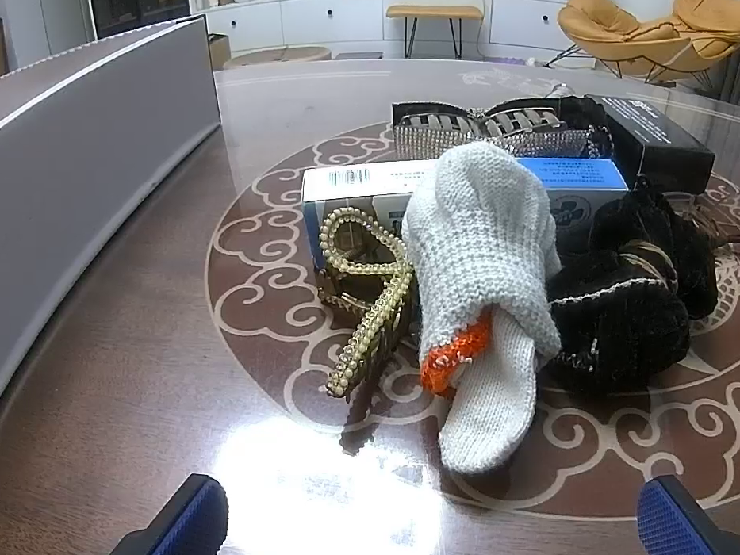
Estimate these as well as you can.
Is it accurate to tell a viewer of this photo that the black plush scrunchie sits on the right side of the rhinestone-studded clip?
Yes.

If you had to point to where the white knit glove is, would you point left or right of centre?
Right.

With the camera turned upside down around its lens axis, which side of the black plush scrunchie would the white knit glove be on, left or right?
Right.

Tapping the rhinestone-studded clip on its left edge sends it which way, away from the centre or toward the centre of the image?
Away from the centre.

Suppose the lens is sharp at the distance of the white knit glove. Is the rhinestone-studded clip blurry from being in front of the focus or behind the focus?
Behind the focus.

